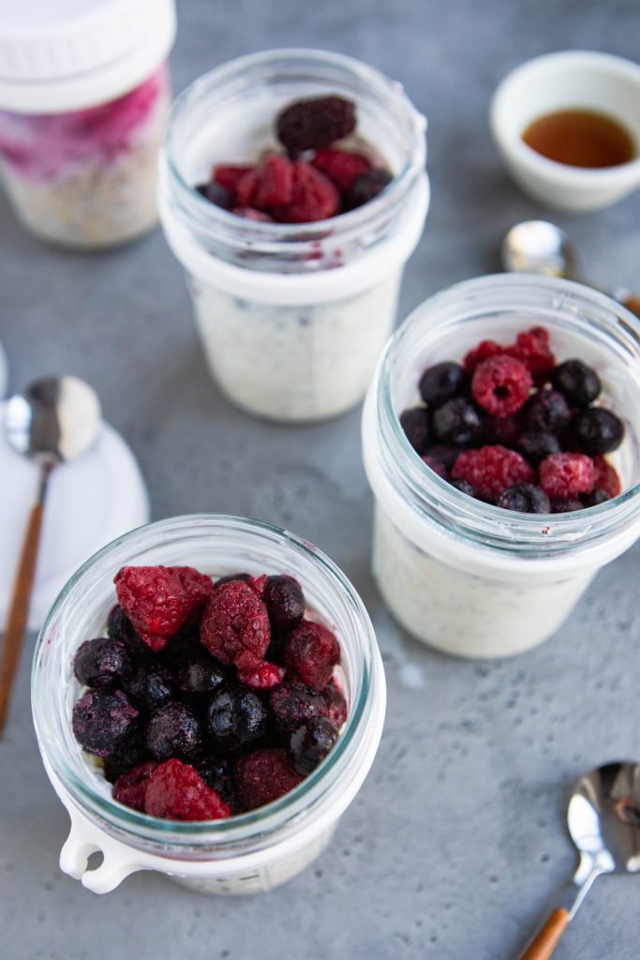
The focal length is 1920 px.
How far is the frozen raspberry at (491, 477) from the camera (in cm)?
58.2
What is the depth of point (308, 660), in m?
0.558
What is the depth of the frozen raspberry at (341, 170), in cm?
65.5
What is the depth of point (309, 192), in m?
0.639
